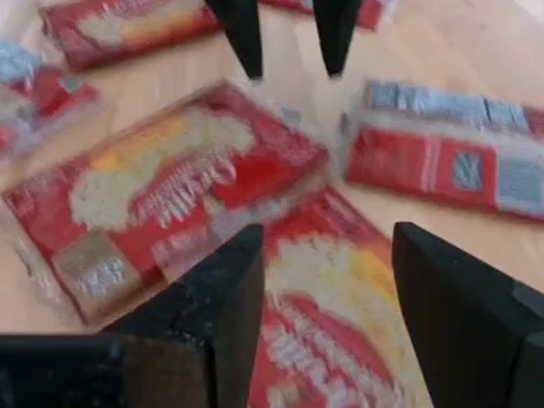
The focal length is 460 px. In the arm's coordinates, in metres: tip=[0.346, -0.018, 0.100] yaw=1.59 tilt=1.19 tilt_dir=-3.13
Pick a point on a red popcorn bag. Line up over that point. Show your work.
Red popcorn bag: at (470, 151)
Where the gripper would land: (310, 396)
Error right in the image ≈ 0.104 m
Error up in the image ≈ 0.141 m
Image right, in the arm's axes = (cos(yaw), sin(yaw)) = (cos(1.59), sin(1.59)) = (-0.019, 1.000)
Image up, in the arm's axes = (-sin(yaw), cos(yaw)) = (-1.000, -0.019)
Move = error right × image right + error up × image up = 0.104 × (-0.019, 1.000) + 0.141 × (-1.000, -0.019) = (-0.143, 0.101) m
New position = tip + move = (0.346, -0.018) + (-0.143, 0.101) = (0.203, 0.083) m
Length of the move = √((-0.143)² + 0.101²) = 0.175 m
Lined up before moving (within 0.02 m)? 0.175 ≥ 0.02, so no
